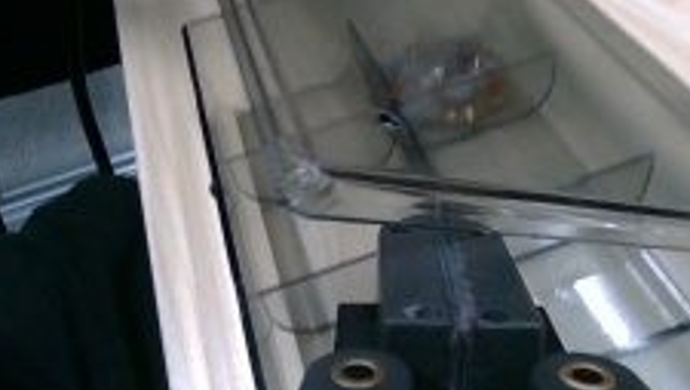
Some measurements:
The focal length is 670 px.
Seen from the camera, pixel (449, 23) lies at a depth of 10.9 inches.
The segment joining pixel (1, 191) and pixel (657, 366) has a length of 52.7 inches.
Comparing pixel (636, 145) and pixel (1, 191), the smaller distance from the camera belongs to pixel (636, 145).
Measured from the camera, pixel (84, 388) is 11.8 inches away.
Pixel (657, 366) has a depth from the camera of 5.8 inches.
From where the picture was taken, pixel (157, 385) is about 12.1 inches away.
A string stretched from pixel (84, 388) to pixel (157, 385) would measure 1.3 inches.
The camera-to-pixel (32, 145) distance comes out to 53.5 inches.
